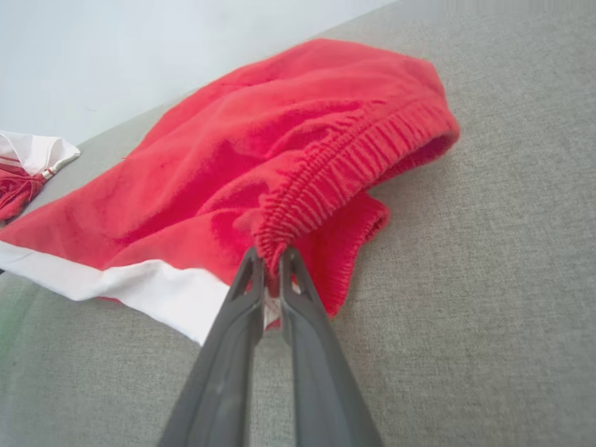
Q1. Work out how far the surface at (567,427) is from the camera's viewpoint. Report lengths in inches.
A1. 3.5

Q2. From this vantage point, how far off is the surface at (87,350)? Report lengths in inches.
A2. 7.4

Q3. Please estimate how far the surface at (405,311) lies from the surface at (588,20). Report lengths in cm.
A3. 20.2

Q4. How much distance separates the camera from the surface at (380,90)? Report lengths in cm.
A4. 11.8

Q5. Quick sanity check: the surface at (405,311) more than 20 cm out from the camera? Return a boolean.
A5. false

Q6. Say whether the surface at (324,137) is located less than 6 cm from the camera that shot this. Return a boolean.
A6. false

